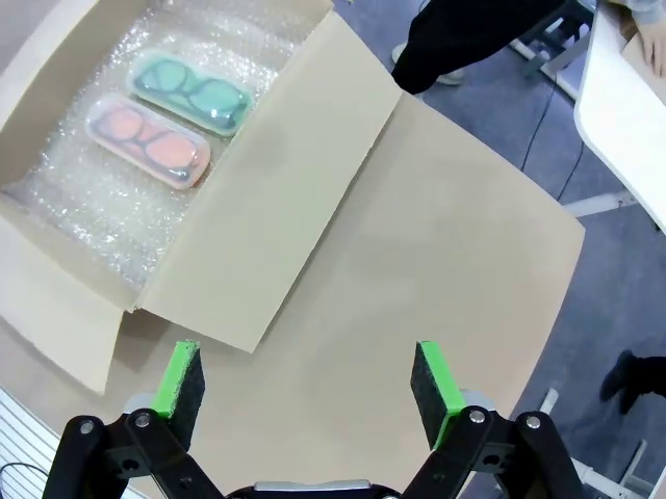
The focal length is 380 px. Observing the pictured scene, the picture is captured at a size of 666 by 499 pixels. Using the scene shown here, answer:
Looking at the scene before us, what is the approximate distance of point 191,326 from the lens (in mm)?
319

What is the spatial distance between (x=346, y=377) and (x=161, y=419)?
330 millimetres

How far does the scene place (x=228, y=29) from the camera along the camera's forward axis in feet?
1.32

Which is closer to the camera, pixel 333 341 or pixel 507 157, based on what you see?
pixel 333 341

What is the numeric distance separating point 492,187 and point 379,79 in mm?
198

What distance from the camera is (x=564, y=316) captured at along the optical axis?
142.5 centimetres

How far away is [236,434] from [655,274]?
225.4 cm

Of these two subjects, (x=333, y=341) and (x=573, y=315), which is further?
(x=573, y=315)

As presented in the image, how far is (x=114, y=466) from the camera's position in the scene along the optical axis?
8.1cm

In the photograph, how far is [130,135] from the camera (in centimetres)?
37.9

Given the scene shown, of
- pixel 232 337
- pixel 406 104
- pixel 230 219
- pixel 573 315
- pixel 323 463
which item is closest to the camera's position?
pixel 230 219

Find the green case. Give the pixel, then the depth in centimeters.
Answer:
(189, 92), 36.9 centimeters

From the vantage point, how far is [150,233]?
37.4cm

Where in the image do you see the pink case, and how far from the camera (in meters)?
(147, 139), 0.382 meters

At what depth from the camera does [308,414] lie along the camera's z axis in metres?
0.39

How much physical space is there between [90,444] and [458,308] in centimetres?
41.2

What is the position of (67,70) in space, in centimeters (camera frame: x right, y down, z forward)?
(-31.1, -21.8, 31.9)

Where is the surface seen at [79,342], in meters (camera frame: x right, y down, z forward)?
(-0.239, 0.081, 0.290)

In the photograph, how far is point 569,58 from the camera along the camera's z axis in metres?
1.38
